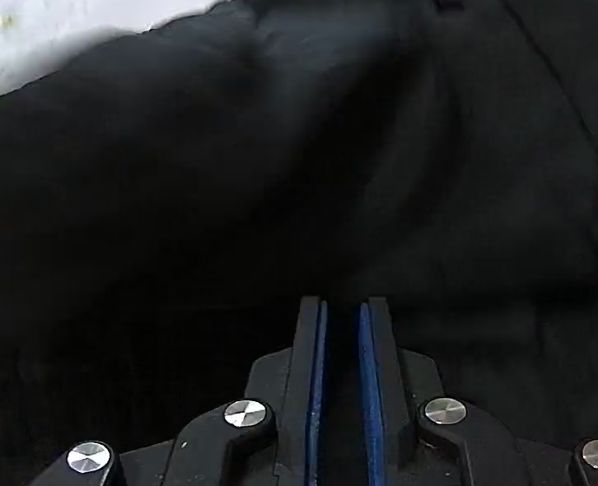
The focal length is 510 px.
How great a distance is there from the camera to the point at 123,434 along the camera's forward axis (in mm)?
187

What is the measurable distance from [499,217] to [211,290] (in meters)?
0.104

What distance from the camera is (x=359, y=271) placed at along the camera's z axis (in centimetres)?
17.8

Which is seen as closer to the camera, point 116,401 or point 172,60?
point 172,60

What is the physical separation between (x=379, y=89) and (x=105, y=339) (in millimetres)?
142

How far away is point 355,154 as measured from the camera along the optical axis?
0.567ft

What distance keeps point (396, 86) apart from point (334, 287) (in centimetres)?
7.7

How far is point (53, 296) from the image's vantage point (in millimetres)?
143

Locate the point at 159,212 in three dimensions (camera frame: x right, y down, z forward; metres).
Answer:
(-0.042, -0.009, 0.149)

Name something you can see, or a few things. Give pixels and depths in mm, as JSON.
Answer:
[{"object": "garment", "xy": [343, 95], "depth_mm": 170}]

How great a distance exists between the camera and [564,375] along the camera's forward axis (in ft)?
0.504

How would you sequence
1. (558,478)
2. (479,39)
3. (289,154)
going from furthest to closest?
(479,39), (289,154), (558,478)

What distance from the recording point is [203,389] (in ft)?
0.588

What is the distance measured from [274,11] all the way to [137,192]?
131mm

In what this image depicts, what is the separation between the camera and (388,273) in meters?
0.176

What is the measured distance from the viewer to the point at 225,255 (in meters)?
0.172

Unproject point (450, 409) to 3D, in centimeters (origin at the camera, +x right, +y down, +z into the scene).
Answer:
(2.5, 2.8, 7.9)
